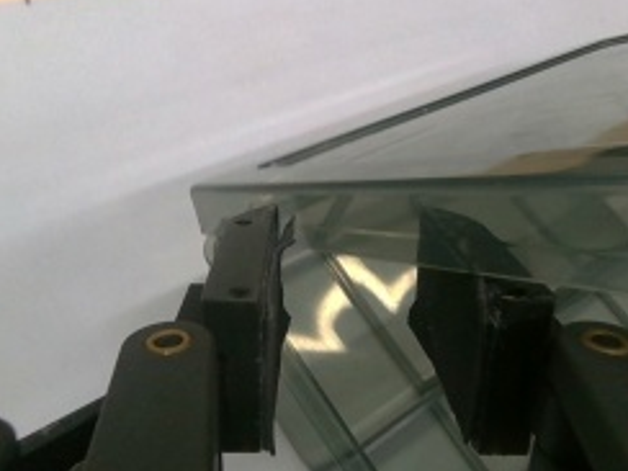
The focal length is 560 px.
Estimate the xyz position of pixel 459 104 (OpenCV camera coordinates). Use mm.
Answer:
(67, -60, 261)

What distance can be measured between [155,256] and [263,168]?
56mm

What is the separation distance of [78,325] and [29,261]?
2.7cm

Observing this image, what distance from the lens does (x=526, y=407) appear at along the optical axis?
79 mm

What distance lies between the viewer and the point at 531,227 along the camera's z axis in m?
0.08

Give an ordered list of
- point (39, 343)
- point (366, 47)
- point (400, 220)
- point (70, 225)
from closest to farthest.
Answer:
point (400, 220), point (39, 343), point (70, 225), point (366, 47)

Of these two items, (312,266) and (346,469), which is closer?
(346,469)

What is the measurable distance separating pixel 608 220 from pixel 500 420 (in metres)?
0.03

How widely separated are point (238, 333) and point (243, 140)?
15.2 cm

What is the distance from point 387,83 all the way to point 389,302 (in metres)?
0.12

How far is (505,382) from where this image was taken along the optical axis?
0.254ft

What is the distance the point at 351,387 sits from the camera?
0.18 metres

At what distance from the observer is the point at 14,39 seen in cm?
21.2

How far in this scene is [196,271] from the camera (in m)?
0.18

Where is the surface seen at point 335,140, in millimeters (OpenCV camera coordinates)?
(9, -39, 234)

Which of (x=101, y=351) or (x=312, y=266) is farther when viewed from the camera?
(x=312, y=266)

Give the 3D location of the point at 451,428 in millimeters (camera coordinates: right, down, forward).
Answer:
(44, 62, 178)

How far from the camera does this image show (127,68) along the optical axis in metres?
0.22

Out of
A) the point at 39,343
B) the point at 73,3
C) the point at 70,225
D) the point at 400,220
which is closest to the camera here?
the point at 400,220

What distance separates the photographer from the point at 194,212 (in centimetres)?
19.5

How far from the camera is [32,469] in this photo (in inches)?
2.40

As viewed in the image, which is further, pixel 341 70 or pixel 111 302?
pixel 341 70

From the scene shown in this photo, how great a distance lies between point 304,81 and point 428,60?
0.237ft
